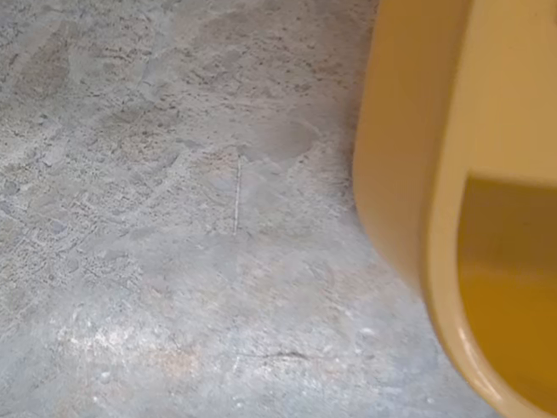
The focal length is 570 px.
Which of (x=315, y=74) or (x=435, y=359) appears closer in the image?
(x=315, y=74)

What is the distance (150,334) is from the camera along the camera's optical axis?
0.18m

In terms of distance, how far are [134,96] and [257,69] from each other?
3.6cm

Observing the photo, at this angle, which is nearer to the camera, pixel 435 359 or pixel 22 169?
pixel 22 169

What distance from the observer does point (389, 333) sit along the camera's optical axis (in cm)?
20.5

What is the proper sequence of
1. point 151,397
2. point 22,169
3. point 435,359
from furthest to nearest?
point 435,359
point 151,397
point 22,169

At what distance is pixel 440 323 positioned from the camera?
0.13 metres

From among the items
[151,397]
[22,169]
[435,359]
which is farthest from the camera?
[435,359]

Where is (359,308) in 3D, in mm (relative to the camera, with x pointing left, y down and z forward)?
(-22, 29, 200)

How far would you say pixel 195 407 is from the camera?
19.3 cm

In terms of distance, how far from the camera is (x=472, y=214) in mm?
198

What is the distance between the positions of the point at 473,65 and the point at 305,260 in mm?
87

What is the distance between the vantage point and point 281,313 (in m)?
0.19

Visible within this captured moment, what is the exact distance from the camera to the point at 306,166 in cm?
18.2

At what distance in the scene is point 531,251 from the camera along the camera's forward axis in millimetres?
207

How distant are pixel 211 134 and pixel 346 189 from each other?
45mm

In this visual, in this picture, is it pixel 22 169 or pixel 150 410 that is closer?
pixel 22 169

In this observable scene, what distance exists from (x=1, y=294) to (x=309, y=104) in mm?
108

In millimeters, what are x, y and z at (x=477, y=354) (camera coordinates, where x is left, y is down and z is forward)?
(-36, 27, 133)

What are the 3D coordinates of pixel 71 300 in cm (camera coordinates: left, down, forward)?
(6.5, 2.8, 17.1)

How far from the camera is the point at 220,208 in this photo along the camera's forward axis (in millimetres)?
178

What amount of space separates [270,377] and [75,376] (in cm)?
6.4

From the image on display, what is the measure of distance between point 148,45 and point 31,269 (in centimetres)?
7.3
